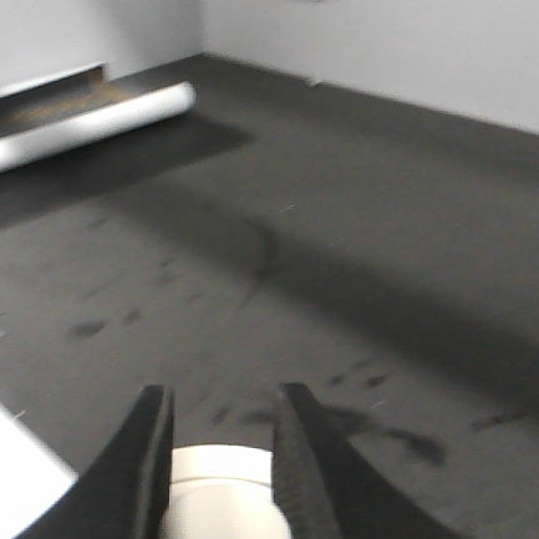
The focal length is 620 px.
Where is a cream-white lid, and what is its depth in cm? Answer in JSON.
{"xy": [224, 537], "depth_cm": 8.6}
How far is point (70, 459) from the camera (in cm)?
37.4
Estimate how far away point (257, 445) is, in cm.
37.6
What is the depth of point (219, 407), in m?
0.402
